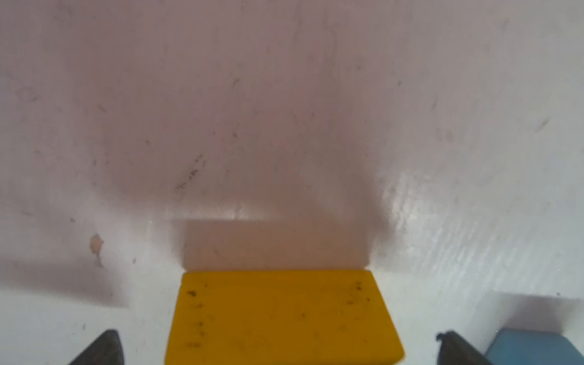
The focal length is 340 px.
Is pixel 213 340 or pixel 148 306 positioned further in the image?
pixel 148 306

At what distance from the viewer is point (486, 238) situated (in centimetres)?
11.1

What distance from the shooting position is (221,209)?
0.095m

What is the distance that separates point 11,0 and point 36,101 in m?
0.020

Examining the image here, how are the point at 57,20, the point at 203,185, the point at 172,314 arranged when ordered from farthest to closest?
the point at 172,314, the point at 203,185, the point at 57,20

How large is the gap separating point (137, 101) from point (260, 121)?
0.030 m

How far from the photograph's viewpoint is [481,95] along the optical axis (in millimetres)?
87

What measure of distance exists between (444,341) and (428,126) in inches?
2.10

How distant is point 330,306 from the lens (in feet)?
0.320

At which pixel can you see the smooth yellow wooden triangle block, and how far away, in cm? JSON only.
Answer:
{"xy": [276, 322], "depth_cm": 9.2}

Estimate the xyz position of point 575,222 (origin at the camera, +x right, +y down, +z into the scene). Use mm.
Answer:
(88, 11, 112)

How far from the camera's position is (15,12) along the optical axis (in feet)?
0.216

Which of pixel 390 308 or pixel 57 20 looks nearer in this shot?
pixel 57 20

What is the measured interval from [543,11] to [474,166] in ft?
0.125

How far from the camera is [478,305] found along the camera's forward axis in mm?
125

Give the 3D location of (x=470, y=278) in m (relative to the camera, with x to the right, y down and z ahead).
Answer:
(0.059, 0.030, 0.119)

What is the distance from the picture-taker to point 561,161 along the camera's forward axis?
100 mm

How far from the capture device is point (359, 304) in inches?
3.91
